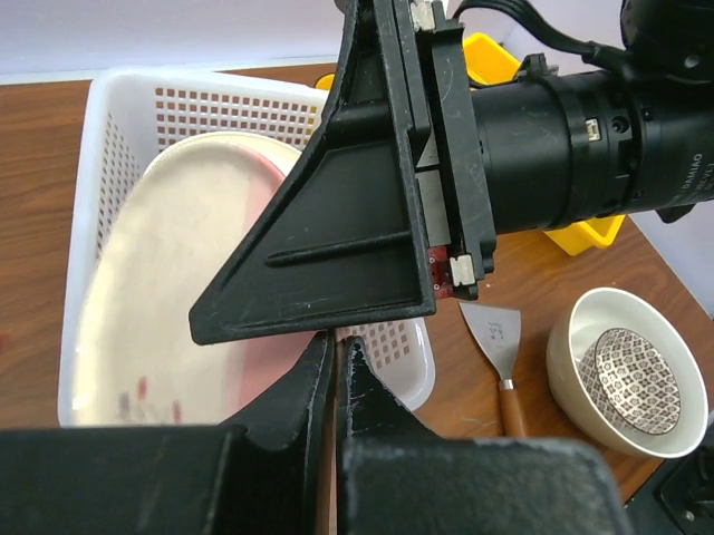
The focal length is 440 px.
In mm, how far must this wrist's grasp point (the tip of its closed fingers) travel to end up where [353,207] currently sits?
46

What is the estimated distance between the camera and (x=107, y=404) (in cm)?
22.9

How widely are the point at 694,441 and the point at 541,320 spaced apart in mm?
198

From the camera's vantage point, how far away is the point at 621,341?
507mm

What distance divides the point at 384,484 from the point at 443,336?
0.48 m

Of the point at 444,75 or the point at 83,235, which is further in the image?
the point at 83,235

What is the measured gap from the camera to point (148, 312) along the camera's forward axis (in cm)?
23.0

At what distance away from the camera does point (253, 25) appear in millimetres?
591

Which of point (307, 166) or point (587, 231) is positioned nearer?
point (307, 166)

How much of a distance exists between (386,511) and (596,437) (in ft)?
1.65

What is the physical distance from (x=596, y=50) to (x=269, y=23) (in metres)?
0.57

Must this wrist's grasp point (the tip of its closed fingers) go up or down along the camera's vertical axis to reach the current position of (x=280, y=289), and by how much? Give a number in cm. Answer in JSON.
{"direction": "up", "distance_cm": 1.9}

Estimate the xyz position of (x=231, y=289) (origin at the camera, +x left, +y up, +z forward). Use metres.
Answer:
(0.043, -0.006, 0.140)

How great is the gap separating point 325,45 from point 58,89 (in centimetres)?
37.6

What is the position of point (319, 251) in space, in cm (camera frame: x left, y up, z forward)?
(1.4, 0.6, 13.4)

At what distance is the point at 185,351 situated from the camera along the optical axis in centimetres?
20.9

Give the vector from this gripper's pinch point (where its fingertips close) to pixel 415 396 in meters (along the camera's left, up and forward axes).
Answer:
(-0.048, -0.073, 0.191)

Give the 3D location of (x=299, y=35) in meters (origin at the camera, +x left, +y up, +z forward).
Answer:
(0.096, 0.351, 0.641)

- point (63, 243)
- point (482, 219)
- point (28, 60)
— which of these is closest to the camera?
point (482, 219)

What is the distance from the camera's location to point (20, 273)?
383 millimetres

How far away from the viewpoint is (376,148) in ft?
0.44

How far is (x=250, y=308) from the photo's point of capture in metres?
0.14

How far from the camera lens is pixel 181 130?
0.45 metres

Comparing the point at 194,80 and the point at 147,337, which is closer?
the point at 147,337

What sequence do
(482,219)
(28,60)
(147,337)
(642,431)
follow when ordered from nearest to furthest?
1. (482,219)
2. (147,337)
3. (642,431)
4. (28,60)

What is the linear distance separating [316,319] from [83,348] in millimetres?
176

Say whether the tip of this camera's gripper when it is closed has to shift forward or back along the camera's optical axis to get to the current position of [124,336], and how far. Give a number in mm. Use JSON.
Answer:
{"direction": "forward", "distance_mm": 85}
